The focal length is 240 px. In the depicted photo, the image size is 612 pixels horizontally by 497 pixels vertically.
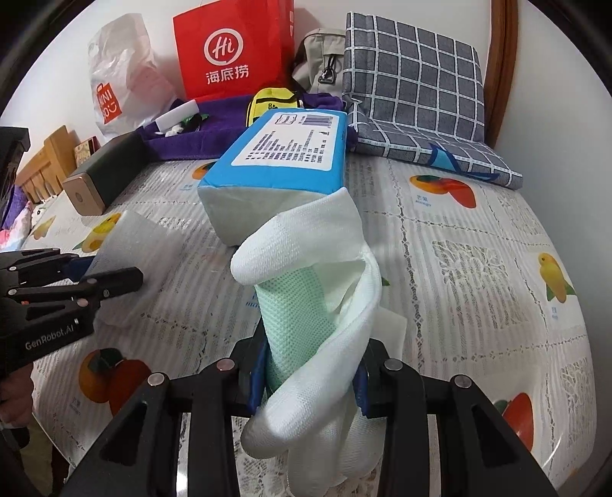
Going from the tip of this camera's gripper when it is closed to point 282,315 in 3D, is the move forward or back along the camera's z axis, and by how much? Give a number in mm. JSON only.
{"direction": "back", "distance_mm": 39}

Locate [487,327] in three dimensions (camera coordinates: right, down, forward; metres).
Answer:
(0.121, 0.046, 0.123)

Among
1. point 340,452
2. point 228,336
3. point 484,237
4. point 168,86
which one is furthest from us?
point 168,86

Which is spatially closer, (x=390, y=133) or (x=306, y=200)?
(x=306, y=200)

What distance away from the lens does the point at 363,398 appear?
6.6cm

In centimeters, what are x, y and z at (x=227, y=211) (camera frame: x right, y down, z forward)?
(-5.3, -3.0, 14.0)

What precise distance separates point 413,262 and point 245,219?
4.68 inches

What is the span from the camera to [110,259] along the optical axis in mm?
135

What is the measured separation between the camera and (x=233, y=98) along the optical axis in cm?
37.2

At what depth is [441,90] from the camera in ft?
0.917

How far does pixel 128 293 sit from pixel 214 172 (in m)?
0.113

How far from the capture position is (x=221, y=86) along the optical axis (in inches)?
14.09

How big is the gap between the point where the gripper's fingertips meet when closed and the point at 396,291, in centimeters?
5.8

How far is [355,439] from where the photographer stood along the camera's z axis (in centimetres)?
7.7

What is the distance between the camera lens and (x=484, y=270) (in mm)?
154

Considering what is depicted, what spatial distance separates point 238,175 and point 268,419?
0.125m

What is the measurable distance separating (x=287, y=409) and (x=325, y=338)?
37mm

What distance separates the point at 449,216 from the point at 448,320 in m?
0.110

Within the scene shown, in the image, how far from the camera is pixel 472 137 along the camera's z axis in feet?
1.019

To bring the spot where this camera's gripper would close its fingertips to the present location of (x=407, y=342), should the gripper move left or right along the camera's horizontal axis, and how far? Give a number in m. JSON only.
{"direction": "right", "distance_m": 0.054}

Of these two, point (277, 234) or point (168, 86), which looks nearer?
point (277, 234)

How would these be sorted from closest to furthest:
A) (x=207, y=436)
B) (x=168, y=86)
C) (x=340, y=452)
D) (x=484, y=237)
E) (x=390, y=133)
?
(x=207, y=436) → (x=340, y=452) → (x=484, y=237) → (x=390, y=133) → (x=168, y=86)

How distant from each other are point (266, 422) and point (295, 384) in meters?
0.017

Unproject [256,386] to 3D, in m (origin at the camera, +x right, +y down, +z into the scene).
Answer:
(-0.019, 0.043, 0.070)

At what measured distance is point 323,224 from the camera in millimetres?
92

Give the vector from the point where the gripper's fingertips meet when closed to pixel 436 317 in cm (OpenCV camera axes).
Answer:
(7.8, 0.0, 0.2)

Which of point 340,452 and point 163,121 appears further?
point 163,121
